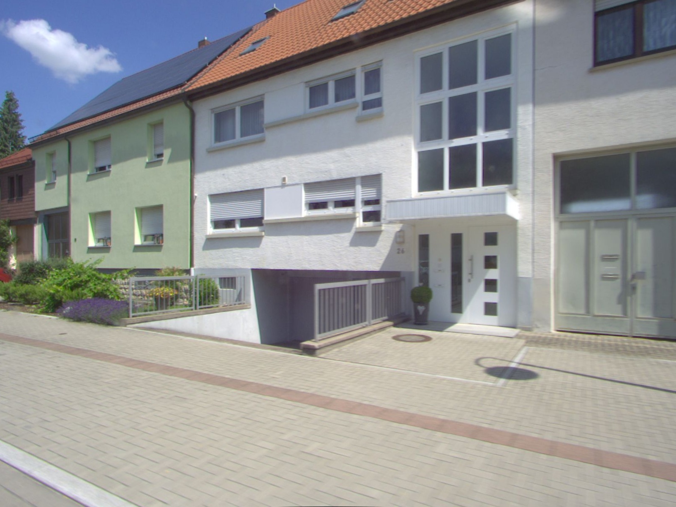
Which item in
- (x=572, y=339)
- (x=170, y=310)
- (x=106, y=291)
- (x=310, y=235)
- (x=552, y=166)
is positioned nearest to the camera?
(x=572, y=339)

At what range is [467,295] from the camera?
9.34 meters

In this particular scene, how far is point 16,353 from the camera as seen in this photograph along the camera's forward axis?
665 cm

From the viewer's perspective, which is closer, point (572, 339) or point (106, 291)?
point (572, 339)

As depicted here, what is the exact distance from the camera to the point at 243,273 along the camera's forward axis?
12792 mm

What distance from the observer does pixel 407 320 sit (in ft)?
31.3

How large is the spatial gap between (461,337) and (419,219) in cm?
231

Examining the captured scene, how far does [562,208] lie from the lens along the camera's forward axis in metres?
8.53

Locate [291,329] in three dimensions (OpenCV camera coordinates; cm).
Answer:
(-161, 252, 1414)

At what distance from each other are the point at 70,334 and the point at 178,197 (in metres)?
6.98

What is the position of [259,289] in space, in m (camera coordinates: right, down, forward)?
(-2.45, 1.08, 12.89)

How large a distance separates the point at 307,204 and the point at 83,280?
23.5 feet

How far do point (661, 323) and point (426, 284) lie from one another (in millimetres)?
4593

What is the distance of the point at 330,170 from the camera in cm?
1112

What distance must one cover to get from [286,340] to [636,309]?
9718 mm

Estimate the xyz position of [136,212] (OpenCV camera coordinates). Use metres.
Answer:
(-7.64, -1.50, 15.61)

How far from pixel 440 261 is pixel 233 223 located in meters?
8.42

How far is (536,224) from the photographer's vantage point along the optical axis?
27.9 ft

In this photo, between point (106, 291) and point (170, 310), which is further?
point (106, 291)

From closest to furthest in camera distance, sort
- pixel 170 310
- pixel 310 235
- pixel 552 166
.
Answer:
pixel 552 166
pixel 170 310
pixel 310 235

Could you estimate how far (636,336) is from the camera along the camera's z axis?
7856mm

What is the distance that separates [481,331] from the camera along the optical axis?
8.47m

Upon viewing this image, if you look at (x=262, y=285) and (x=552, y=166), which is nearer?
(x=552, y=166)
